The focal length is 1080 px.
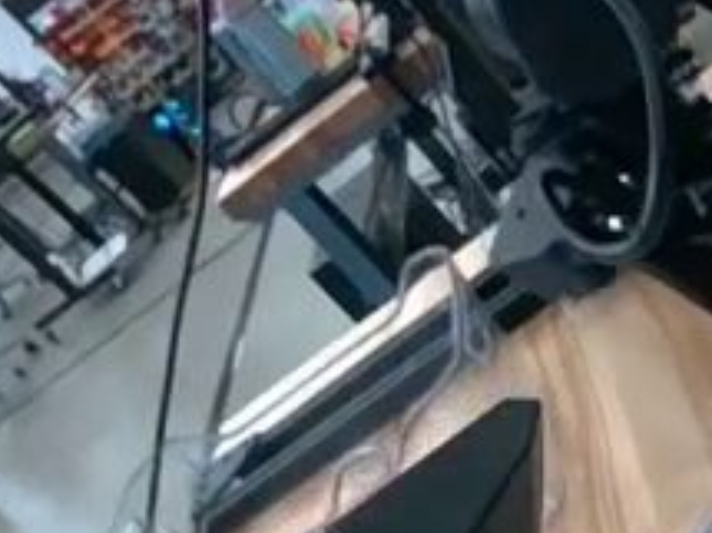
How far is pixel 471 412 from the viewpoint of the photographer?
723 mm

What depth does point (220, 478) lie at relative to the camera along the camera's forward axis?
0.887m

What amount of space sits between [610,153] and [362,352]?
1.727 ft

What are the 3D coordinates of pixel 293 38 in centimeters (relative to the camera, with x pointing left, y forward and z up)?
(10.8, 216.7, 44.1)

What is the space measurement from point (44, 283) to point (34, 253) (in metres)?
0.166

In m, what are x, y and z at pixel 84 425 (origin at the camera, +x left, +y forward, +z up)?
(1.130, 5.065, -0.694)

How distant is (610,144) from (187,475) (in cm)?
59.8

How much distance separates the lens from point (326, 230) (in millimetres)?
2016

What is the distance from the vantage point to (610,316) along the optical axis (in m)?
0.688

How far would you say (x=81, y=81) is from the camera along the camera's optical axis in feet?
19.301

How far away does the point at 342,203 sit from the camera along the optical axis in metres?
2.057

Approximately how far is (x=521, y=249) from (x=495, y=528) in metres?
0.350

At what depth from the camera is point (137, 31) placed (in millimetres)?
5841

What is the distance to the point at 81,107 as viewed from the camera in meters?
5.909

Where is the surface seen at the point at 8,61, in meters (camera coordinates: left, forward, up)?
(1.641, 5.839, 1.008)

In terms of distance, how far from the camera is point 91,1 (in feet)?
18.988

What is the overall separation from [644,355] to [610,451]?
0.248ft
